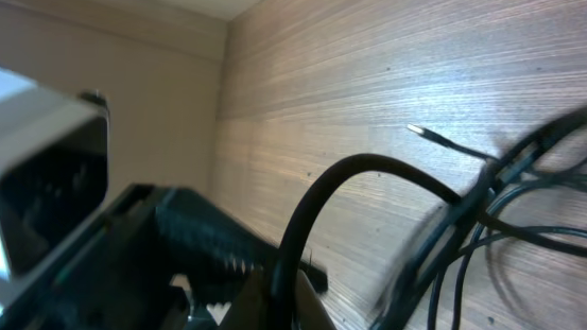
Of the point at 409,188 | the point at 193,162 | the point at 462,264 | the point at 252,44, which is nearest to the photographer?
the point at 462,264

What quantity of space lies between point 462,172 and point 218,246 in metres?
0.288

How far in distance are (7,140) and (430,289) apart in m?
0.386

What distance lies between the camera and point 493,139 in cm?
32.6

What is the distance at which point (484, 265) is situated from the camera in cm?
32.4

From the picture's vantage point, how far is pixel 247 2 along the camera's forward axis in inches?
31.63

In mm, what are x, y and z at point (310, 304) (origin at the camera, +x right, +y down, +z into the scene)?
(3, 29, 72)

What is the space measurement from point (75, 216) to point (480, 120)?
34.5 cm

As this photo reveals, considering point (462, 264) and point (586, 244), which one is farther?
point (462, 264)

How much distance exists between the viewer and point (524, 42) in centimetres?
30.8

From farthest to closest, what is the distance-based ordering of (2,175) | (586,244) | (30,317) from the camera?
(586,244) > (30,317) > (2,175)

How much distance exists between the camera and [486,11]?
1.113ft

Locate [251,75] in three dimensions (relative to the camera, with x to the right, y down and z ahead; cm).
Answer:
(-10.0, -20.8, 79.7)

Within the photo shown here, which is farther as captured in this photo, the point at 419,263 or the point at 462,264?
the point at 419,263

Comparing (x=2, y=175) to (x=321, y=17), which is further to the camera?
(x=321, y=17)

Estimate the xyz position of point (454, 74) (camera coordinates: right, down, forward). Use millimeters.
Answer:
(168, -95, 364)

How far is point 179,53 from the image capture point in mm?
896

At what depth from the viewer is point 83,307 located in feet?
0.368

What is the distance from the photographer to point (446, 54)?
37.4cm

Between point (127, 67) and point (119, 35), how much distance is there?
77 millimetres

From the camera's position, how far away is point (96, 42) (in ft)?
2.594

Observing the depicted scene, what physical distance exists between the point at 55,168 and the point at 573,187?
33.5 cm

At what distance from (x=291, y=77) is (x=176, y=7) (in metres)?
0.453
